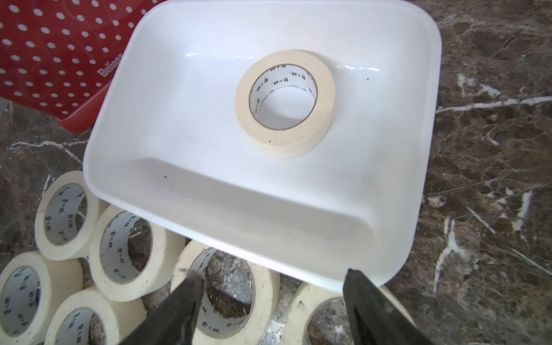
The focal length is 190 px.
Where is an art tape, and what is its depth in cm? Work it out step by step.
Pixel: (283, 145)
Edges: (250, 137), (326, 65)
Apparent size = sqrt((326 - 250)^2 + (137 - 65)^2) = 105 px
Real size: about 11.4 cm
Depth = focal length * real size / apparent size = 190 * 11.4 / 105 = 20.6 cm
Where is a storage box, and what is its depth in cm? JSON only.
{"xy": [209, 209], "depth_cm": 25.2}
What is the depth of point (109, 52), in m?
0.27
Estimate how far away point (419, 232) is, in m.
0.20
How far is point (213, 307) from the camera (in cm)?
23.2
